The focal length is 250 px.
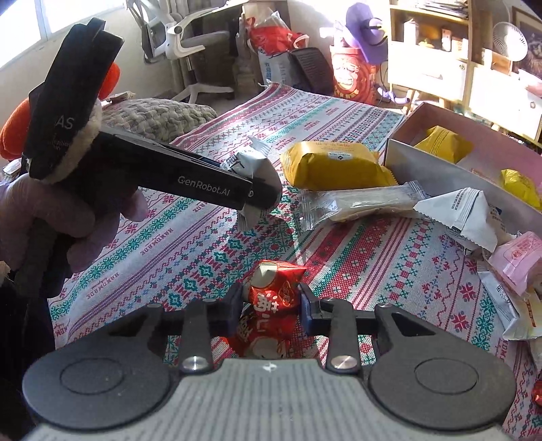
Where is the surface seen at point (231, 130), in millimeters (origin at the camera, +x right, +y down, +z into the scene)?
(-61, -163, 386)

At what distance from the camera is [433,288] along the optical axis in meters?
0.156

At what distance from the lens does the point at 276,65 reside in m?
1.287

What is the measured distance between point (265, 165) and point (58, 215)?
0.143 metres

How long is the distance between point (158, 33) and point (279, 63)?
0.803 m

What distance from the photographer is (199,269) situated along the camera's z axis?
0.677 ft

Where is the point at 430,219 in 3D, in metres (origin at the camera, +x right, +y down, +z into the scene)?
(0.154, -0.010, 0.204)

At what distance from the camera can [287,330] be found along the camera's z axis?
0.116 meters

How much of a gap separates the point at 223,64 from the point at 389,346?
200.0 centimetres

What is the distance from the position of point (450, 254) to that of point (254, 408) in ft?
0.675

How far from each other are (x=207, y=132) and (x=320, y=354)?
1.266 ft

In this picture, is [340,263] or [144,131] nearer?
[340,263]

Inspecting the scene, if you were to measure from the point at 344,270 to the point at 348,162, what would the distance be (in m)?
0.104

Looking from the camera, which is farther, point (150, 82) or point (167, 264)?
point (150, 82)

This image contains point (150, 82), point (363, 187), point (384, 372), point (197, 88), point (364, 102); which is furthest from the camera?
point (150, 82)

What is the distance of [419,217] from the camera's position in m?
0.207

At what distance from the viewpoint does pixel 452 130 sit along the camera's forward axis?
0.993 feet

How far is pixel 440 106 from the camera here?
34.21 inches

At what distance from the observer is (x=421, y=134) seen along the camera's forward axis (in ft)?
1.031

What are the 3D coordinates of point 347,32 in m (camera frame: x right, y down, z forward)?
(0.381, -0.958, 0.894)

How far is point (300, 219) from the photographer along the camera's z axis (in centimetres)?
22.2

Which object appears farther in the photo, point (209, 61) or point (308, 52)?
point (209, 61)

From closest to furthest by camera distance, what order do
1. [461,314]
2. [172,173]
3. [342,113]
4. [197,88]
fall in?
[172,173] → [461,314] → [342,113] → [197,88]
